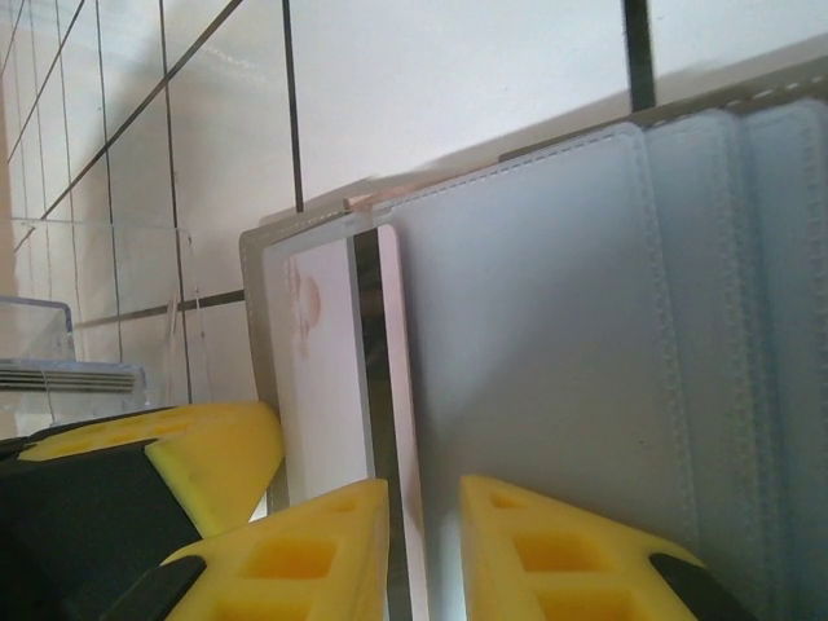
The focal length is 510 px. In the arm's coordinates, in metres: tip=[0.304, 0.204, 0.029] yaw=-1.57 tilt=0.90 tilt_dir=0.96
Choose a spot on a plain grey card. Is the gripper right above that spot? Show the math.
Plain grey card: pixel (547, 382)
Where the gripper would land: (449, 495)
Offset right in the picture ≈ 0.022 m
Offset up in the picture ≈ 0.023 m
Picture right, in the arm's axes = (cos(yaw), sin(yaw)) = (cos(-1.57), sin(-1.57)) = (0.001, -1.000)
Picture up, in the arm's axes = (-sin(yaw), cos(yaw)) = (1.000, 0.001)
Move = offset right * picture right + offset up * picture up = 0.022 * (0.001, -1.000) + 0.023 * (1.000, 0.001) = (0.023, -0.022) m
New position = tip + move = (0.304, 0.204) + (0.023, -0.022) = (0.327, 0.182) m
Distance to move = sqrt(0.023^2 + (-0.022)^2) = 0.032 m
Lined up (within 0.02 m)? 0.032 >= 0.02, so no
